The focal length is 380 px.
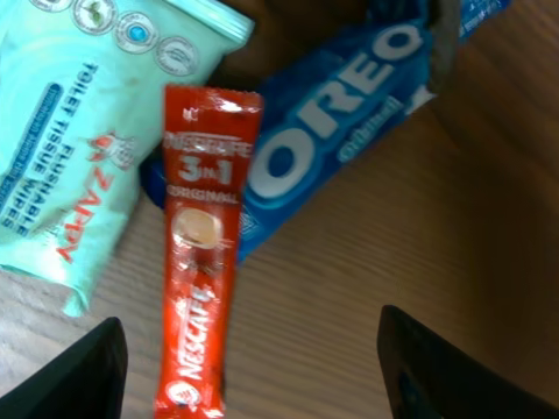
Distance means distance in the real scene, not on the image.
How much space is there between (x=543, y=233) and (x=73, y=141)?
0.846 feet

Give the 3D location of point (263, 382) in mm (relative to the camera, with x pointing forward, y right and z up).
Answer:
(194, -8, -89)

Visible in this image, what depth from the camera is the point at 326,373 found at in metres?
0.21

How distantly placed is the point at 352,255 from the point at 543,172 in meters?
0.13

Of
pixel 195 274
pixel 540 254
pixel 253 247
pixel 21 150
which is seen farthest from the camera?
pixel 540 254

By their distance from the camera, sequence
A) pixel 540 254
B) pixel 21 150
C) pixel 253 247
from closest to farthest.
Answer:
pixel 21 150
pixel 253 247
pixel 540 254

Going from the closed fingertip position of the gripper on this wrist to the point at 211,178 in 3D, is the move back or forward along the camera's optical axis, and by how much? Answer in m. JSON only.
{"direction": "forward", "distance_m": 0.034}

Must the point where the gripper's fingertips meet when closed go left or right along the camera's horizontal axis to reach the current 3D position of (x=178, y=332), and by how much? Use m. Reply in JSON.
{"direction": "left", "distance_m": 0.033}

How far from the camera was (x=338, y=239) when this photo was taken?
194mm

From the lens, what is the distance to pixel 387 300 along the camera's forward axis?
0.693ft

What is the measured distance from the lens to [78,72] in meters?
0.12

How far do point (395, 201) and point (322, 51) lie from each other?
8.8 centimetres

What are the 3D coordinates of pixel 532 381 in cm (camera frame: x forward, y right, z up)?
(26.1, 16.3, -11.1)

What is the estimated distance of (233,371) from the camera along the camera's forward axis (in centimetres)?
18.7

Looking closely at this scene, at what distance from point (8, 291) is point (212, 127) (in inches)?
4.42

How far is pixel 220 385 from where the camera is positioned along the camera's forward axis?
0.17 meters

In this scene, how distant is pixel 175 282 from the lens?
0.478ft

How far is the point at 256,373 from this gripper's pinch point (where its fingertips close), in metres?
0.11

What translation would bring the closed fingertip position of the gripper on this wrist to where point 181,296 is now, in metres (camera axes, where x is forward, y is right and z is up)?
(0.054, -0.030, 0.000)

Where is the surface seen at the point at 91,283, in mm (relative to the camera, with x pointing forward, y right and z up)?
(126, -66, -26)

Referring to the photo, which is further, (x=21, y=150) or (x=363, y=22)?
(x=363, y=22)

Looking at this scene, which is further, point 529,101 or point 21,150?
point 529,101

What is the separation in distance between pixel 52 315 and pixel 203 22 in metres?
0.14

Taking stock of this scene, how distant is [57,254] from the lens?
0.12 m

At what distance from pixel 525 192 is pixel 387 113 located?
0.424 ft

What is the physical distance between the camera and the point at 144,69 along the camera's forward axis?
124 mm

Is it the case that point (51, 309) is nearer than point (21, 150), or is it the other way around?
point (21, 150)
